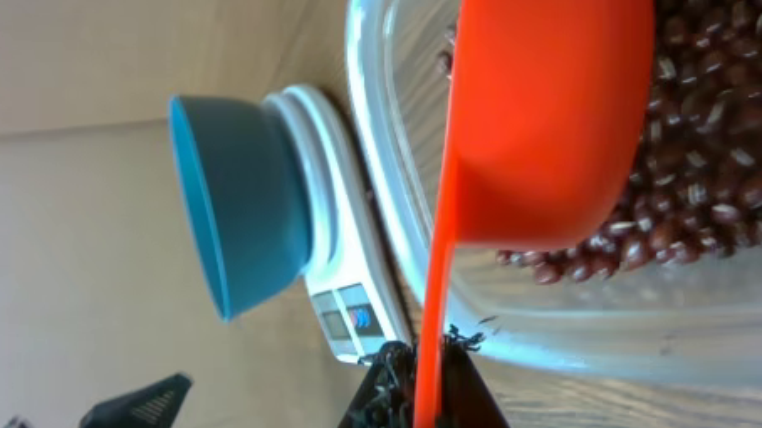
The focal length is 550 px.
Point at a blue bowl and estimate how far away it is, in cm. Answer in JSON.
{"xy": [237, 167], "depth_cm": 33.5}
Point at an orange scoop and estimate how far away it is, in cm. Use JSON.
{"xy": [554, 32], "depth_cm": 9.4}
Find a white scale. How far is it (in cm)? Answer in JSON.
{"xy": [346, 274], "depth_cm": 38.5}
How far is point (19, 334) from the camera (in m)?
0.97
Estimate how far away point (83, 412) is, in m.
0.99
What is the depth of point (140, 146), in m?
1.08
